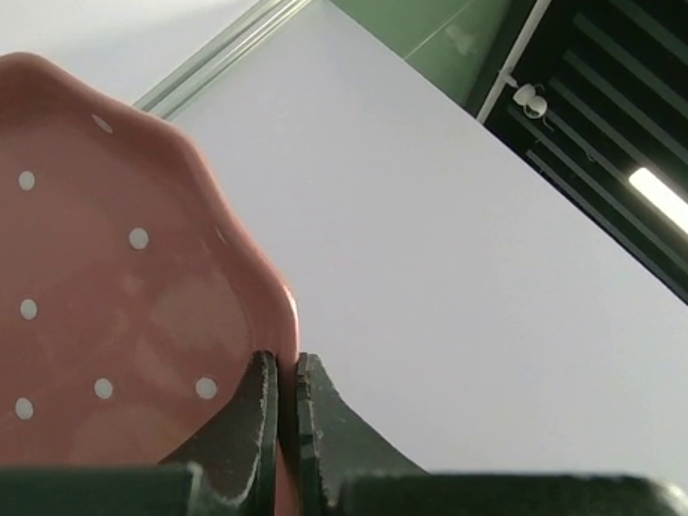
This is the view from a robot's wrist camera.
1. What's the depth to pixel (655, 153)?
about 90.5 inches
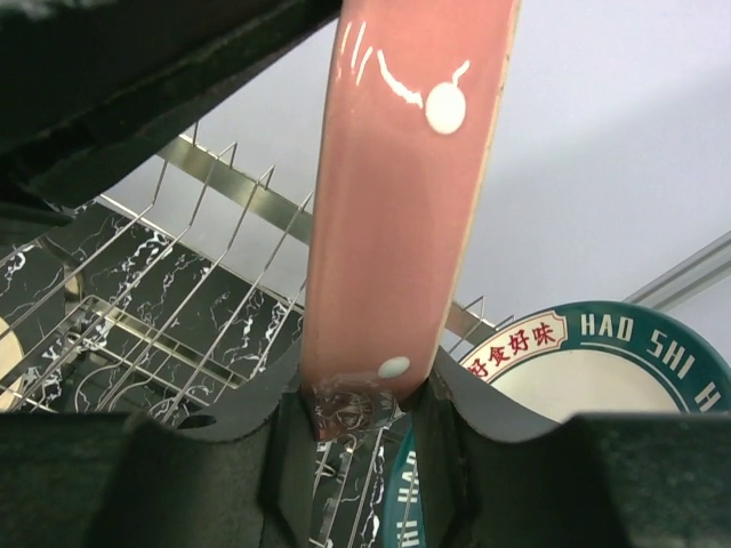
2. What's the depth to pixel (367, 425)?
about 4.1 inches
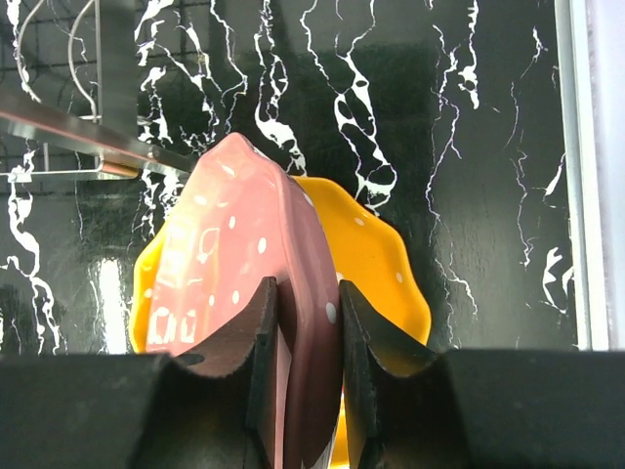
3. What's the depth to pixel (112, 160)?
about 8.0 inches
